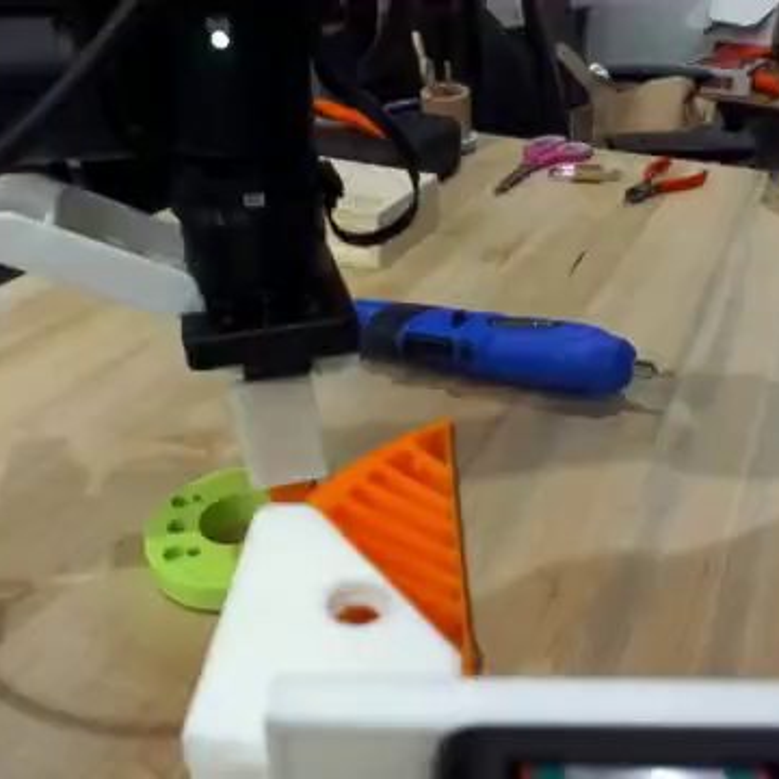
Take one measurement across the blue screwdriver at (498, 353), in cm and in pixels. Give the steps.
Actual span ≈ 4.5 cm
Opposite edges: (495, 382), (503, 313)
Span in the image = √((503 - 495)² + (382 - 313)²) = 69 px
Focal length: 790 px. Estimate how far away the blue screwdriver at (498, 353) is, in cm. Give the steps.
Distance from the camera = focal length · actual span / span in the image = 790 · 4.5 / 69 = 51.5 cm
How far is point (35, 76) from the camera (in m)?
0.23
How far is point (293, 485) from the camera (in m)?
0.34
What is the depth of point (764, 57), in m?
2.05
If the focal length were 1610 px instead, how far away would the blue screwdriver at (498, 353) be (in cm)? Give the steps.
Distance from the camera = focal length · actual span / span in the image = 1610 · 4.5 / 69 = 105.0 cm
